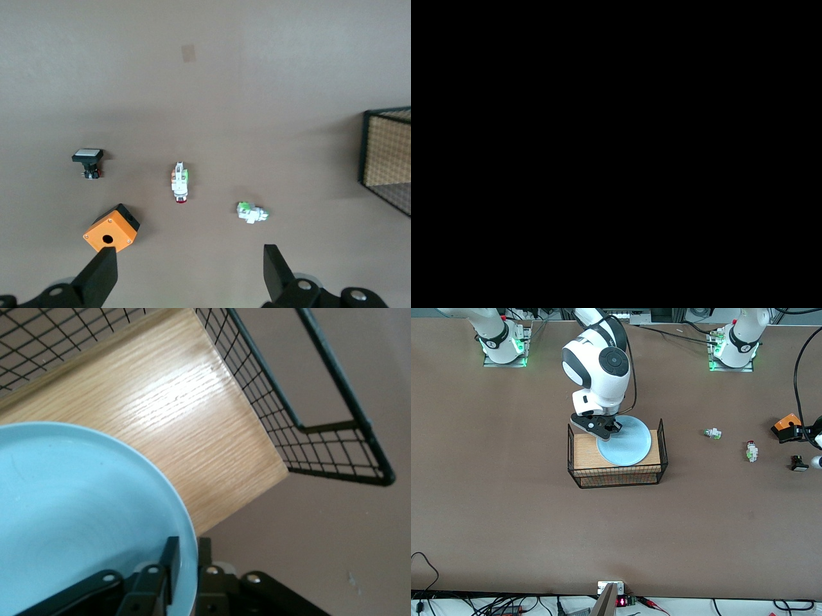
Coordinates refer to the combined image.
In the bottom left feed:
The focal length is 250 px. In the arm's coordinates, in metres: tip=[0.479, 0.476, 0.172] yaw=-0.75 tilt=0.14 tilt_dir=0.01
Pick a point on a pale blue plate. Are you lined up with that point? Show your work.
Pale blue plate: pixel (77, 520)
Where the gripper would land: (190, 553)
Error right in the image ≈ -0.073 m
Error up in the image ≈ 0.023 m
Image right, in the arm's axes = (cos(yaw), sin(yaw)) = (cos(-0.75), sin(-0.75)) = (0.732, -0.682)
Image up, in the arm's axes = (-sin(yaw), cos(yaw)) = (0.682, 0.732)
Move = error right × image right + error up × image up = -0.073 × (0.732, -0.682) + 0.023 × (0.682, 0.732) = (-0.038, 0.067) m
New position = tip + move = (0.479, 0.476) + (-0.038, 0.067) = (0.441, 0.543) m
Distance to move = √((-0.038)² + 0.067²) = 0.077 m
Lined up (within 0.02 m)? 0.077 ≥ 0.02, so no
